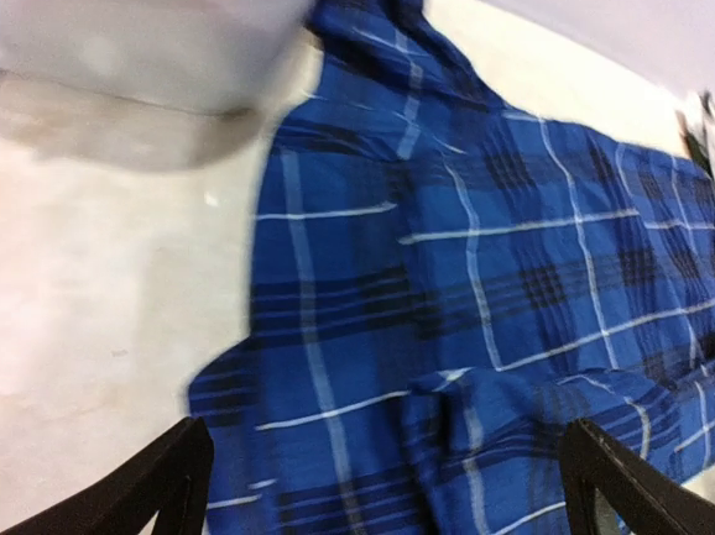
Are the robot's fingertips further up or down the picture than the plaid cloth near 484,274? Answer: down
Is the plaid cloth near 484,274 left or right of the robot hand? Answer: right
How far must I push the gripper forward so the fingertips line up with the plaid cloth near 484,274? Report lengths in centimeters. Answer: 20.2 cm
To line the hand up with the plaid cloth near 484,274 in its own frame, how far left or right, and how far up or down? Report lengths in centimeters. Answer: right: 7.3 cm / down: 7.1 cm
